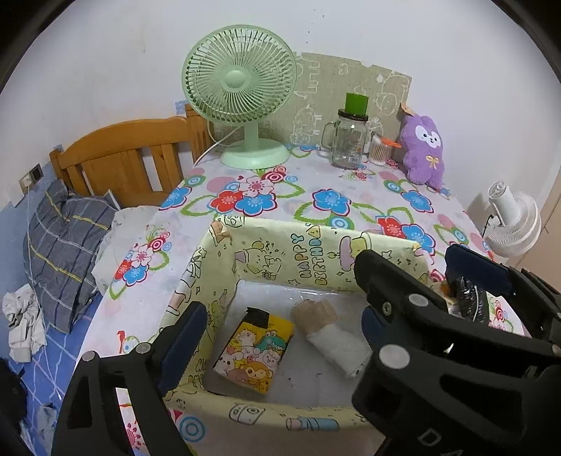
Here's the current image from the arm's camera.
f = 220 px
1. Estimate how far from the lens the cartoon-printed pouch seen at (x=254, y=353) is. Answer in millimeters. No need to be exact. Format: JSON
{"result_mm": 167}
2. I'd like to know the distance between the rolled sock seen at (x=333, y=333) and the cartoon-printed box seen at (x=316, y=253). Answer in millimeters. No need to be exact. Format: JSON
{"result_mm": 79}
3. What's the distance from my viewpoint to pixel (x=233, y=426)? Answer in millimeters. No need to be exact. Format: JSON
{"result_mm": 80}
